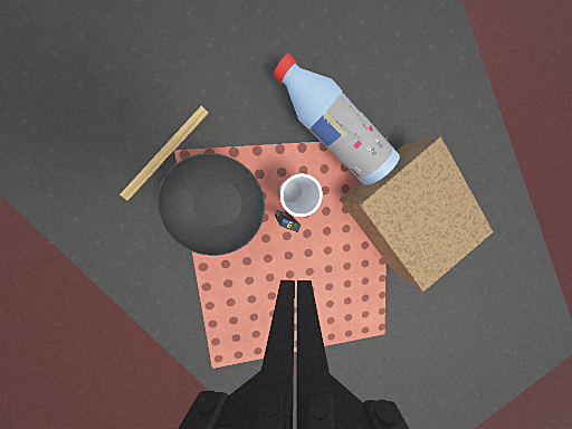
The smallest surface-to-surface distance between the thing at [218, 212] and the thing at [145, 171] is 1.3 in.
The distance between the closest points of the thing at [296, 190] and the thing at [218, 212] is 0.8 in.
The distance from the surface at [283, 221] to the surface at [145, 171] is 8.0 in.
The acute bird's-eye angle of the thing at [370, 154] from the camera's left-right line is 41°.
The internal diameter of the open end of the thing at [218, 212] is 5.2 in.
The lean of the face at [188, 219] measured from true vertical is 58°.
